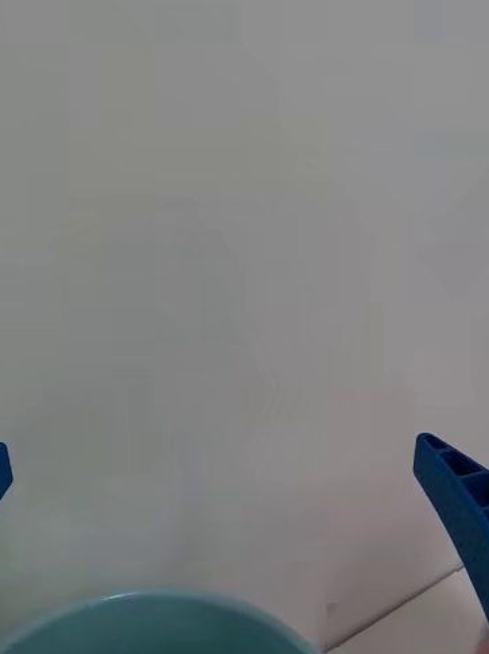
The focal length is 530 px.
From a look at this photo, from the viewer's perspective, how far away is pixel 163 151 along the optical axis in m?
0.203

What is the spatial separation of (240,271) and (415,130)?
12.1 cm

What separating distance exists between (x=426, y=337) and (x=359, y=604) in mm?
218

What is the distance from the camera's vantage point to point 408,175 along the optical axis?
0.276m

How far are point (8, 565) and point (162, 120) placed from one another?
0.191m

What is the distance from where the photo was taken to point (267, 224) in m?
0.238

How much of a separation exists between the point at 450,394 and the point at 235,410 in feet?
0.573

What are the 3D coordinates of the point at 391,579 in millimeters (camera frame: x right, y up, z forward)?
(111, -192, 416)

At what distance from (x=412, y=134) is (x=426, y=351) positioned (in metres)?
0.131

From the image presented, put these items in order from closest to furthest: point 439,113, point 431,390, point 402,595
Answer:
point 439,113
point 431,390
point 402,595

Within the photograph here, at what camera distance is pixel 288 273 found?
0.253 m

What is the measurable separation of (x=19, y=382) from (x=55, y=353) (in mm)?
17

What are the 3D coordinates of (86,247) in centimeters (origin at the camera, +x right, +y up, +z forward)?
(-6.0, 3.0, 19.7)

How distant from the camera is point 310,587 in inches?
13.93

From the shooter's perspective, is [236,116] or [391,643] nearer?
[236,116]

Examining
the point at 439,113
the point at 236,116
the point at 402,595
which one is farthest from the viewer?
the point at 402,595

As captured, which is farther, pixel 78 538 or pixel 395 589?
pixel 395 589

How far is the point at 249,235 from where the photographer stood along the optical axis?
9.23 inches

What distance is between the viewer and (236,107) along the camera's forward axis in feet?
0.700

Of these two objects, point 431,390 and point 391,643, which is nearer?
point 431,390

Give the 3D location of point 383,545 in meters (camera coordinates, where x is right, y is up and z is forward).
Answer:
(0.098, -0.155, 0.388)

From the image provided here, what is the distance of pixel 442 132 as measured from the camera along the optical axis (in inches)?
11.01

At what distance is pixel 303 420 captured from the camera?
0.292 metres
